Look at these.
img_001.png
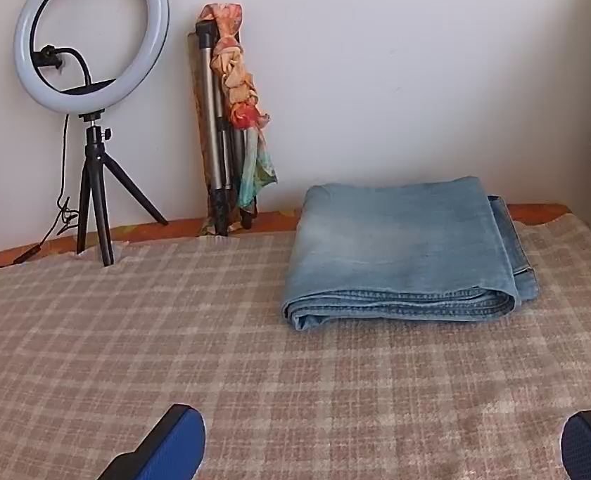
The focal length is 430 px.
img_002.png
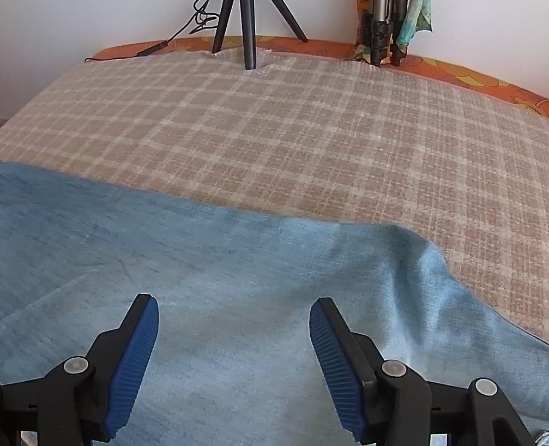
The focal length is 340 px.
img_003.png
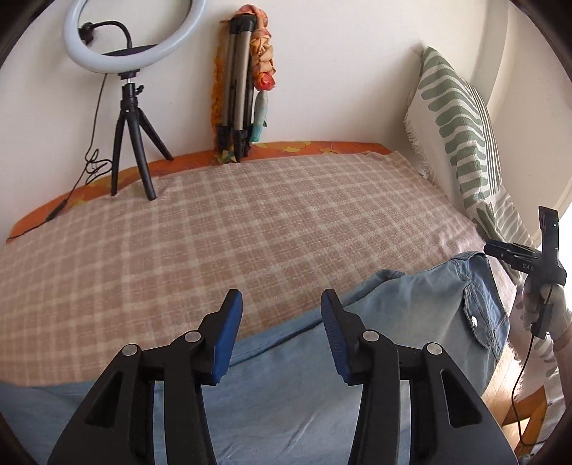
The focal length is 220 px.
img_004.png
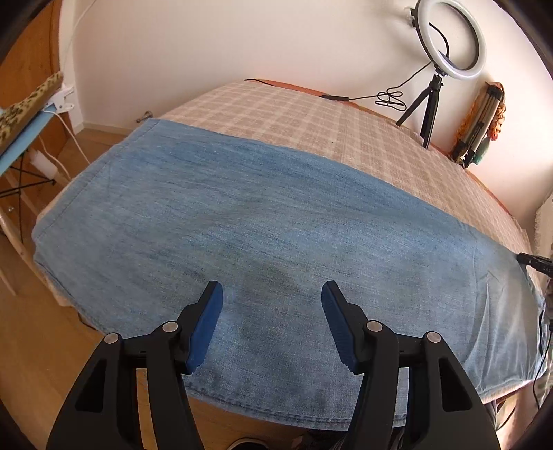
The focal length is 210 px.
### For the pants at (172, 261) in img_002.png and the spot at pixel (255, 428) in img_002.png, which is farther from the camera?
the pants at (172, 261) in img_002.png

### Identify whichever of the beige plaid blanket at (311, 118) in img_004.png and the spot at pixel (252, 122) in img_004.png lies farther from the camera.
the beige plaid blanket at (311, 118) in img_004.png

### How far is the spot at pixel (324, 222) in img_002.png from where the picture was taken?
roughly 0.25 meters

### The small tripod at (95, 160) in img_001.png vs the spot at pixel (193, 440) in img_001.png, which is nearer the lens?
the spot at pixel (193, 440) in img_001.png

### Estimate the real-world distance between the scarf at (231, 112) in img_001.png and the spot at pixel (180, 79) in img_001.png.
roughly 0.12 meters

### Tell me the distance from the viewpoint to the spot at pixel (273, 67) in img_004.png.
roughly 0.48 meters

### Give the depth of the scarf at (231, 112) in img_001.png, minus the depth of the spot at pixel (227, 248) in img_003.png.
0.26 meters

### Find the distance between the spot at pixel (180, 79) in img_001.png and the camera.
roughly 0.59 meters

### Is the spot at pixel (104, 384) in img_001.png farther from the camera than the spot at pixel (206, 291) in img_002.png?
yes

